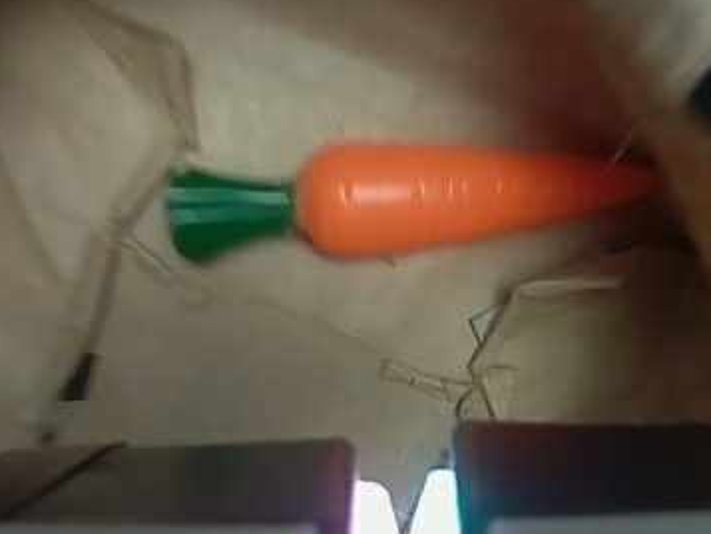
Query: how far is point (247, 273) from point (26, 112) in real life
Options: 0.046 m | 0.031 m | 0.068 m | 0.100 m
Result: 0.068 m
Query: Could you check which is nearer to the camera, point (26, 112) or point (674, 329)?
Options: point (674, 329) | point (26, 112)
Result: point (26, 112)
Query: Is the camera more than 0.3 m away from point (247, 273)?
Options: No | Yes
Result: No
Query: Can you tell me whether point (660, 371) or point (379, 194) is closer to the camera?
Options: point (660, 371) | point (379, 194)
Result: point (379, 194)
